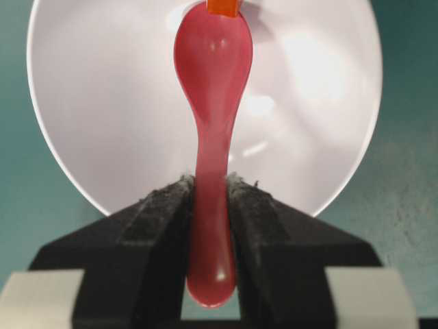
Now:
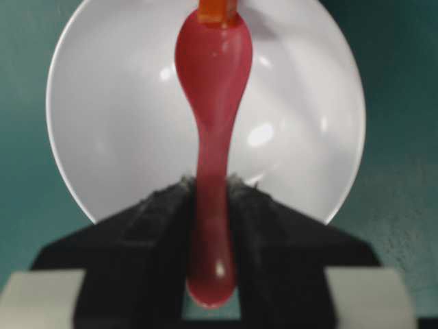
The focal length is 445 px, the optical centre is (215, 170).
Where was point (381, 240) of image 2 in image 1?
[389, 213]
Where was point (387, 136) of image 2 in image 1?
[401, 101]
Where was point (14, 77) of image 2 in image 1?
out of view
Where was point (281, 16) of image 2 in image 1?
out of view
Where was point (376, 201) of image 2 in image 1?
[386, 172]
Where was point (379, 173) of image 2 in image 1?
[390, 142]
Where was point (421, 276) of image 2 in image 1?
[429, 251]
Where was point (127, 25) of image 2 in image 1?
out of view
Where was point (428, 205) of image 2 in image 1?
out of view
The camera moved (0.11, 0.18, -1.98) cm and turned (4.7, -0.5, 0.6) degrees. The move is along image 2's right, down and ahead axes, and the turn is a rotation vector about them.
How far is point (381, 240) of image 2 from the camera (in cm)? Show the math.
Same point in image 1: (389, 213)
Lens distortion: small
Corrected for the turn = (389, 213) rotated by (-4.7, 0.5, -0.6) degrees = (396, 249)
Disparity in x = 396 − 381 = 15 px
Pixels from centre = 396 − 215 = 181 px
Depth = (focal length × move right − pixels from centre × move ahead) ÷ disparity = (445 × 0.11 − 181 × (-1.98)) ÷ 15 = (48.95 − (-358.38)) ÷ 15 = 407.33 ÷ 15 = 27.2 cm
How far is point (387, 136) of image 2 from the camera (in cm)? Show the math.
Same point in image 1: (401, 101)
Lens distortion: small
Corrected for the turn = (401, 101) rotated by (-4.7, 0.5, -0.6) degrees = (403, 136)
Disparity in x = 403 − 387 = 16 px
Pixels from centre = 403 − 215 = 188 px
Depth = (focal length × move right − pixels from centre × move ahead) ÷ disparity = (445 × 0.11 − 188 × (-1.98)) ÷ 16 = (48.95 − (-372.24)) ÷ 16 = 421.19 ÷ 16 = 26.3 cm
